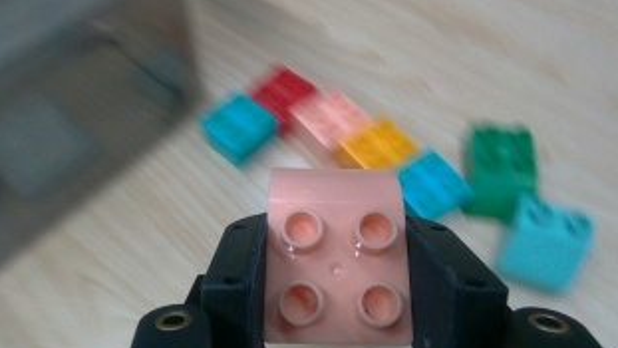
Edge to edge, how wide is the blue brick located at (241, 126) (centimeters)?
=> 3.5 centimetres, roughly.
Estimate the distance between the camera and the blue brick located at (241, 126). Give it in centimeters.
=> Its depth is about 24.0 centimetres.
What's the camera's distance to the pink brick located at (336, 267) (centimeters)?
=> Its depth is about 10.0 centimetres.
